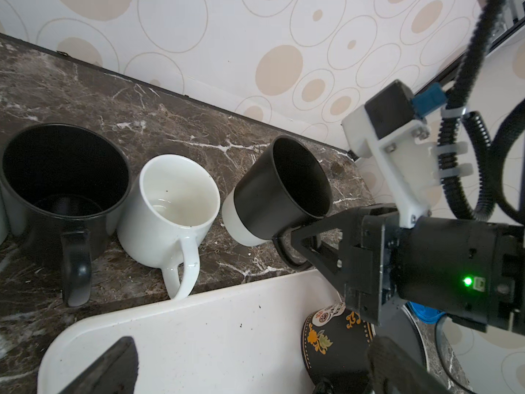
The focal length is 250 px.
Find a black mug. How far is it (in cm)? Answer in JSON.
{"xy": [64, 173], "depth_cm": 22.7}
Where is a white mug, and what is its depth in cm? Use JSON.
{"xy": [171, 182], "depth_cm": 28.6}
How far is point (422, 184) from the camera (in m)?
0.17
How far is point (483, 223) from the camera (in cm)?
14.2
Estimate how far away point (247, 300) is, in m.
0.32
